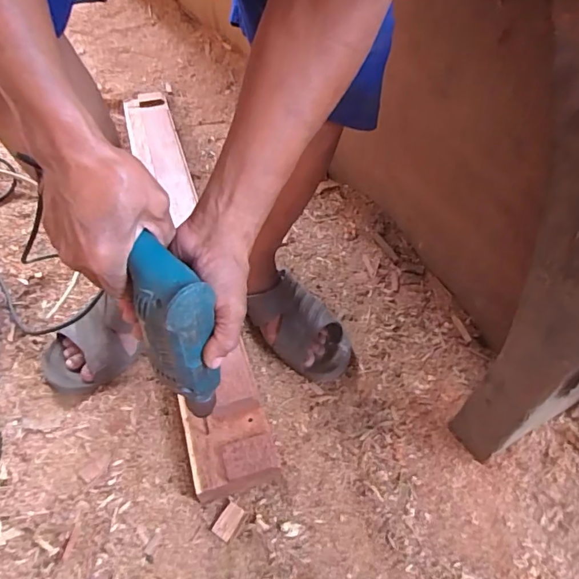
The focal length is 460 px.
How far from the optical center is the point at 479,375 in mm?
666

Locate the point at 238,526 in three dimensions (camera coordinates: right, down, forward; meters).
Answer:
(-0.059, 0.279, 0.536)

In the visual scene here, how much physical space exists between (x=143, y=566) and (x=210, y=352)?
0.280 meters

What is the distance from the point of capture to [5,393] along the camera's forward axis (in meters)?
0.610

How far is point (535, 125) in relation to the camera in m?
0.540

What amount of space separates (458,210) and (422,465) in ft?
1.208

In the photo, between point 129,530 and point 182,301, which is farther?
point 129,530

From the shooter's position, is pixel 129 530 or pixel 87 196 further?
pixel 129 530

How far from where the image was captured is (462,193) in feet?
2.200

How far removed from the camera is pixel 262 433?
1.867 feet

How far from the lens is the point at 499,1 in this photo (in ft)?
1.796

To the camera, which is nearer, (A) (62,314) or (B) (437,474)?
(B) (437,474)

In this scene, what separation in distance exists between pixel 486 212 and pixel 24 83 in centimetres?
56.1

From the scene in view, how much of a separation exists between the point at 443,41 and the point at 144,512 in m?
0.722

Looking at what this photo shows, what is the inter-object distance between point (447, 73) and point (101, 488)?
27.89 inches

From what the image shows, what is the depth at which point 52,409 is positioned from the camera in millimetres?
609

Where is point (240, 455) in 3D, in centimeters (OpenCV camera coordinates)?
(-5.8, 19.9, 54.6)

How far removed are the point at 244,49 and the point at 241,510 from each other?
4.021 ft

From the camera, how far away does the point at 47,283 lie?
0.748 m

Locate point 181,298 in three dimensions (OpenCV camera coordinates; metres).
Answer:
(-0.081, 0.007, 0.344)

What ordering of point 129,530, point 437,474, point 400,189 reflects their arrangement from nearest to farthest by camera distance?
1. point 129,530
2. point 437,474
3. point 400,189

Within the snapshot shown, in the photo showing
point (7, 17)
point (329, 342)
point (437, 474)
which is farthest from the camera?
point (329, 342)

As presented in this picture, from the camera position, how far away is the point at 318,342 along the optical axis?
708 mm
